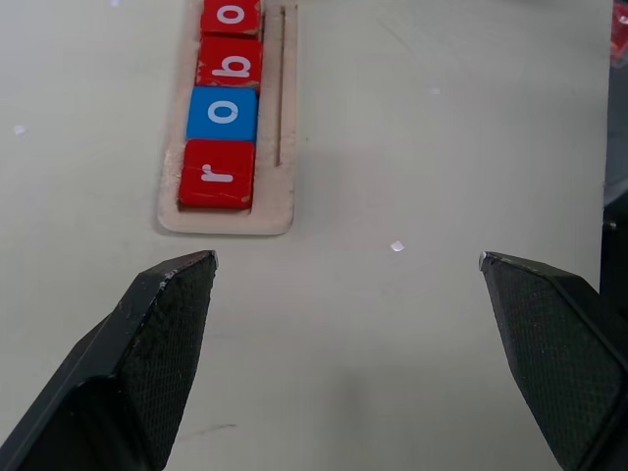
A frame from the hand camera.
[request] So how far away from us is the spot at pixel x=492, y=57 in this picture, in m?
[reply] It's about 0.218 m away.
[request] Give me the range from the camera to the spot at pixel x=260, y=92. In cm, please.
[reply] About 19.2 cm.
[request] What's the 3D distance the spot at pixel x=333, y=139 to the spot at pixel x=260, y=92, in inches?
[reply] Straight line: 1.7 in.
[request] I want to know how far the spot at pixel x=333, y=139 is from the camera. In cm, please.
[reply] Depth: 19.1 cm.
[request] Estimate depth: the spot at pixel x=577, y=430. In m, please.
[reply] 0.065 m.
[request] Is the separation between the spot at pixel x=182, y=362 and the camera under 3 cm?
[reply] no
